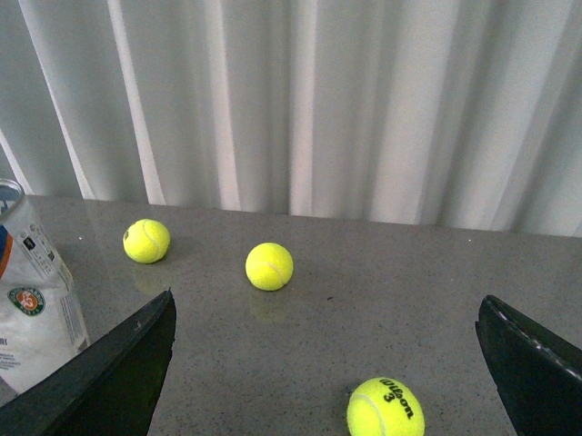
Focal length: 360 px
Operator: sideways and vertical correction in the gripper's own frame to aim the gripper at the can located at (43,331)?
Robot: You'd move 19.9 centimetres to the left and 14.1 centimetres down.
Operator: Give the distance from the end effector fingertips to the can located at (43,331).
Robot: Looks like 27.2 centimetres.
